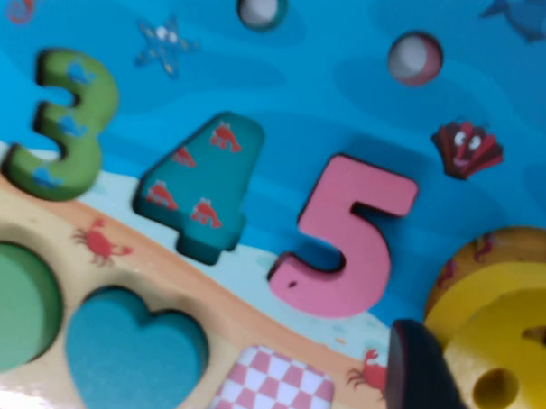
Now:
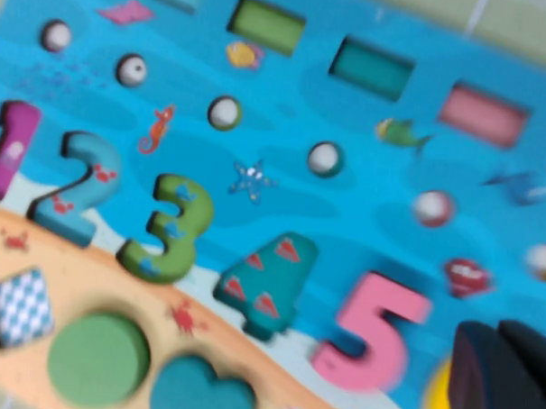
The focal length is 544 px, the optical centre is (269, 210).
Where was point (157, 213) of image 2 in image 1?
[45, 105]
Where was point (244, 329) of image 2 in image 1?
[179, 248]
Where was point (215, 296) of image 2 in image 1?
[135, 209]
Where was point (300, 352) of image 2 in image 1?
[254, 271]
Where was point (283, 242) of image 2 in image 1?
[218, 128]
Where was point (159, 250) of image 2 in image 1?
[55, 155]
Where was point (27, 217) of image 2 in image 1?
out of view
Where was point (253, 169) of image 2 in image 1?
[164, 30]
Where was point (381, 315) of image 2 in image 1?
[356, 212]
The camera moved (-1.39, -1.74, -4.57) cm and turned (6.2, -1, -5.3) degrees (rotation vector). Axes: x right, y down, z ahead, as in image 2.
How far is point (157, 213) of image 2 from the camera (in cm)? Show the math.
Same point in image 1: (45, 105)
Lens distortion: small
With the camera's turn undone = (45, 105) rotated by (-6.2, 1, 5.3) degrees = (67, 146)
Disparity in x = 67 - 157 = -90 px
Pixels from centre = 67 - 269 = -202 px
Depth = (focal length · move right - pixels from centre · move ahead) / disparity = (544 · (-1.39) - (-202) · (-4.57)) / (-90) = (-756.16 - 923.14) / (-90) = -1679.3 / (-90) = 18.7 cm
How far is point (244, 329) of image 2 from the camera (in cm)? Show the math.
Same point in image 1: (179, 248)
Lens distortion: small
With the camera's turn undone = (179, 248) rotated by (-6.2, 1, 5.3) degrees = (182, 299)
Disparity in x = 182 - 244 = -62 px
Pixels from centre = 182 - 269 = -87 px
Depth = (focal length · move right - pixels from centre · move ahead) / disparity = (544 · (-1.39) - (-87) · (-4.57)) / (-62) = (-756.16 - 397.59) / (-62) = -1153.75 / (-62) = 18.6 cm
